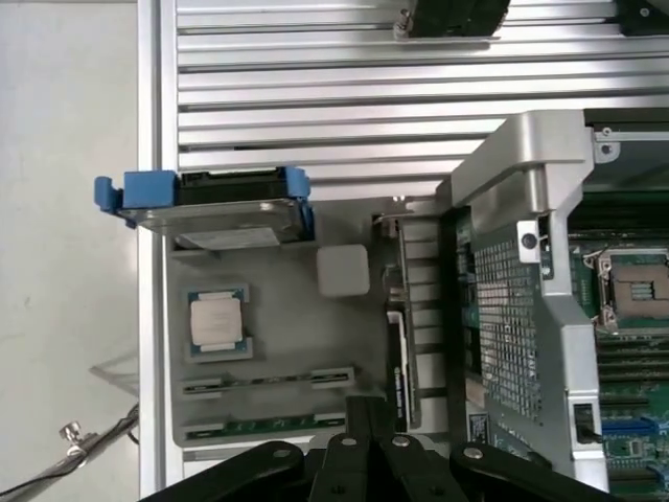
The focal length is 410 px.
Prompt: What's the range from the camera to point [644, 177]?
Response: 0.346 m.

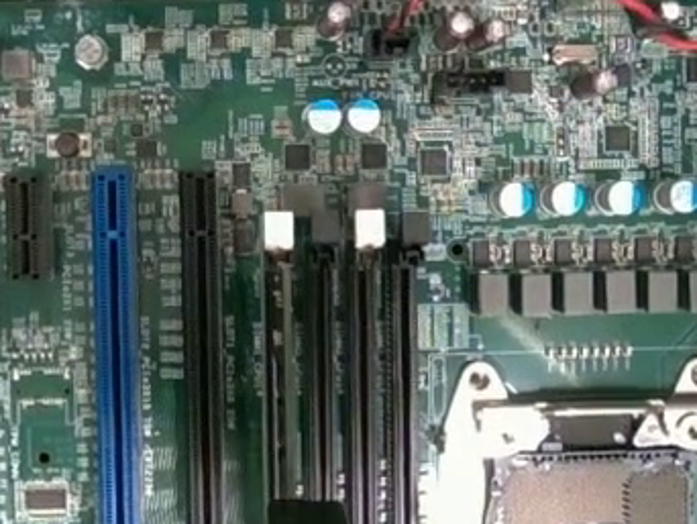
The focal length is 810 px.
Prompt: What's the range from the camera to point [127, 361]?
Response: 0.186 m.

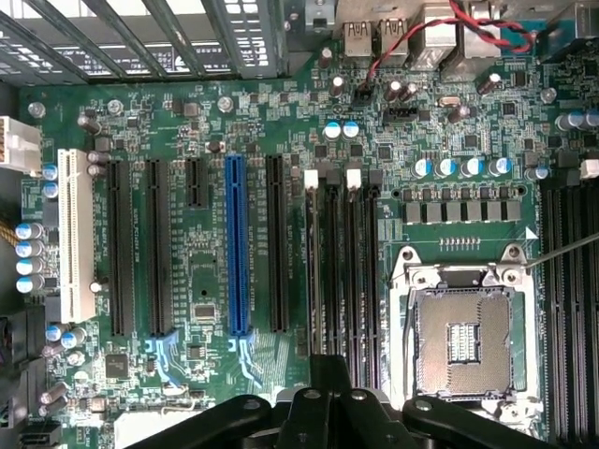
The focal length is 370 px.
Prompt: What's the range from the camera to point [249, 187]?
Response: 0.195 m.

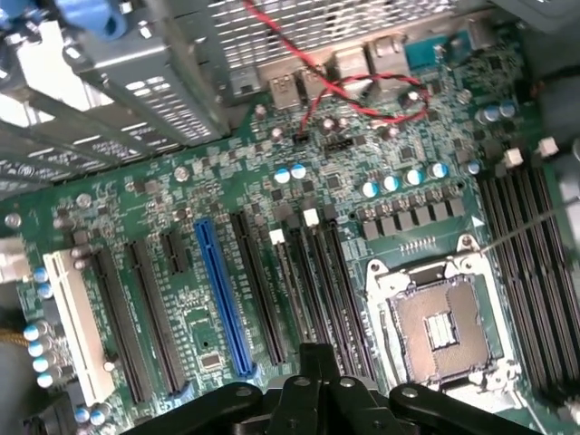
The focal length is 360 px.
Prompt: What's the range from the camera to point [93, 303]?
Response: 0.206 m.

